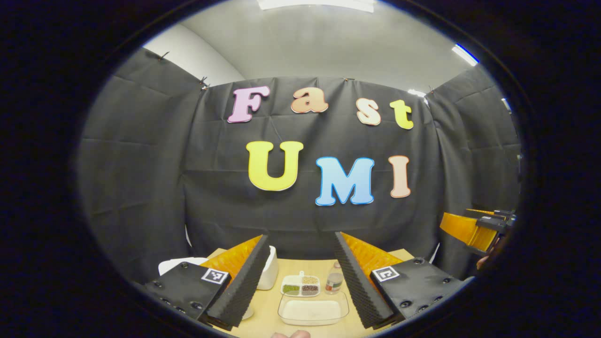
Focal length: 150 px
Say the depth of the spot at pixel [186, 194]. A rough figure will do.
33 in
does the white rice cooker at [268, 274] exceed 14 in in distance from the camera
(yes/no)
Yes
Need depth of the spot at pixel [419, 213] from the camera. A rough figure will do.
31 in
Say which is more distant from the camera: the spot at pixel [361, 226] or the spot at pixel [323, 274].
The spot at pixel [361, 226]
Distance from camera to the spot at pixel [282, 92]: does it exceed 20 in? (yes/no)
Yes
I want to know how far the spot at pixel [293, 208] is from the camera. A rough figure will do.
33 in
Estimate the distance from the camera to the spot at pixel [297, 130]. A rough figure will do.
34 in
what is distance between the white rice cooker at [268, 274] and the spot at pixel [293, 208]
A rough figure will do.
18 in
